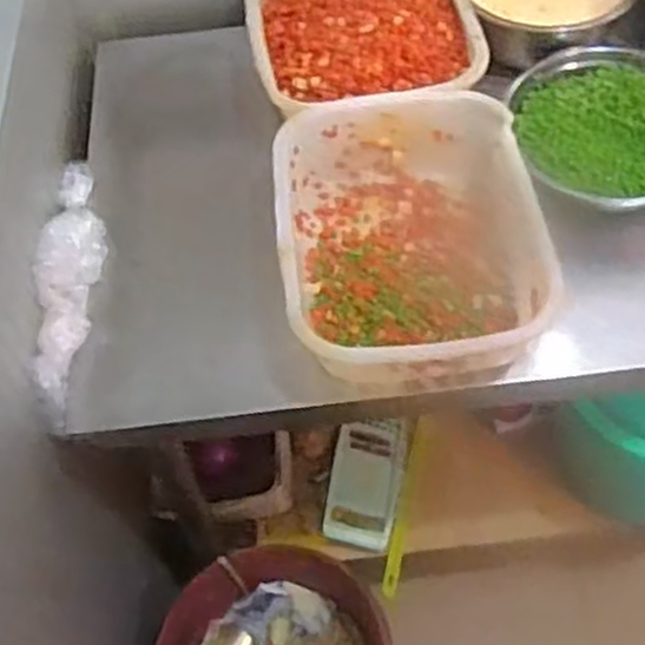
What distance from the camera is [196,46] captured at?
1143 mm

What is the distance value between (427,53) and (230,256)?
33.4cm

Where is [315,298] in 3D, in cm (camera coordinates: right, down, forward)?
(-0.7, -2.4, 93.5)

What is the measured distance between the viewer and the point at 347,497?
1.422 m

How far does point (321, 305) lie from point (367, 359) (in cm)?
12.3

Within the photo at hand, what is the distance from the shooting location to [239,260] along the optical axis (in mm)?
1023

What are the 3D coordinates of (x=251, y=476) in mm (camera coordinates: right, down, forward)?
(-117, 255, 1483)

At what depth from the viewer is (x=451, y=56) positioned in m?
1.064

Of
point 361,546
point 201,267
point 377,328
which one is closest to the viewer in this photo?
point 377,328

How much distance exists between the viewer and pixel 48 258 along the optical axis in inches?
38.05

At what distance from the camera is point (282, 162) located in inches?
37.55

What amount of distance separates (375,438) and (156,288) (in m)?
0.547

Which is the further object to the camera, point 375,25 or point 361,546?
point 361,546

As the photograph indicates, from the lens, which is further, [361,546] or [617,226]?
[361,546]

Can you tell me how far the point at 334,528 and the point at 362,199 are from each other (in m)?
0.557

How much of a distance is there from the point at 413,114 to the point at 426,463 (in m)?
0.615

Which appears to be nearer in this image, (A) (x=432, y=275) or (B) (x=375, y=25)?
(A) (x=432, y=275)

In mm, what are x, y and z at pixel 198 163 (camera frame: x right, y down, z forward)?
(-147, -189, 1074)

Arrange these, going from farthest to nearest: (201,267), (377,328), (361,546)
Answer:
(361,546)
(201,267)
(377,328)

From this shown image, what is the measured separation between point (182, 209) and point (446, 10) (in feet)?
1.321

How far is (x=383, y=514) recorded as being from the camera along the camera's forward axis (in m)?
1.405

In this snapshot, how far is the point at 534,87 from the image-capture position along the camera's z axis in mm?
1057

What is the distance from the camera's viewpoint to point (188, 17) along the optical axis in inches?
49.99
